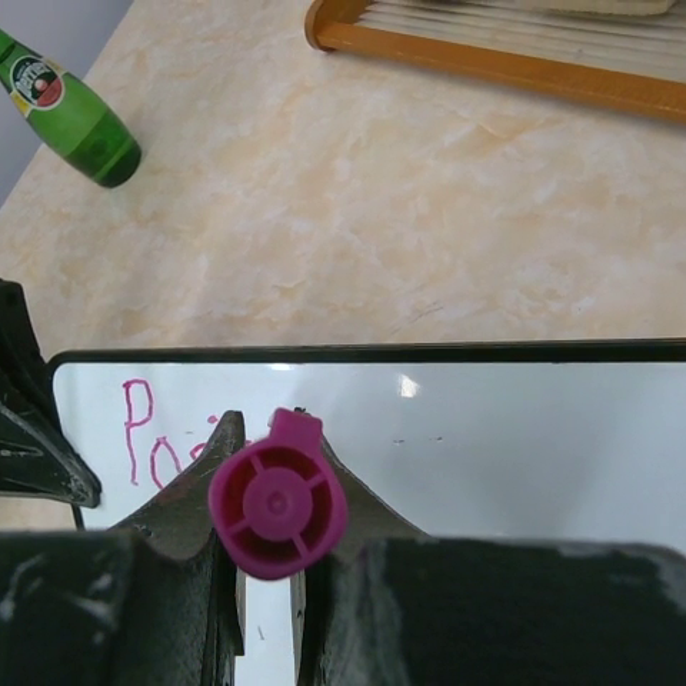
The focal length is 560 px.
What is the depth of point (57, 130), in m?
0.506
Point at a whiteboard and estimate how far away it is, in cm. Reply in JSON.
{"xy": [595, 450], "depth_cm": 15.6}
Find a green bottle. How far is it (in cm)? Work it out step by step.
Pixel: (62, 107)
Edge pixels: (22, 113), (65, 71)
Size in pixels = √((65 - 22)² + (113 - 71)²) = 60 px
Real size ≈ 5.3 cm
Distance = focal length · real size / size in pixels = 560 · 5.3 / 60 = 49.5 cm
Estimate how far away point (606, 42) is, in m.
0.363
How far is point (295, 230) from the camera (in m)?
0.429
